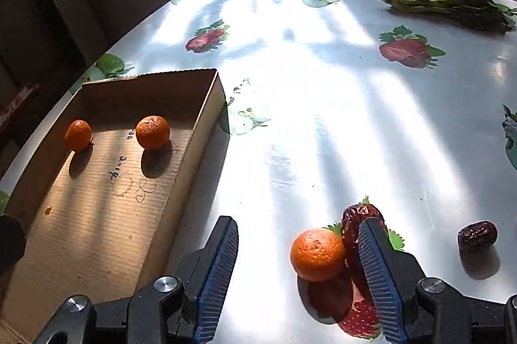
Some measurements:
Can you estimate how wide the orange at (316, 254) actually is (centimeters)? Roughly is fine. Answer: 3 cm
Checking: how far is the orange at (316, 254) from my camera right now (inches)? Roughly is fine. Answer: 7 in
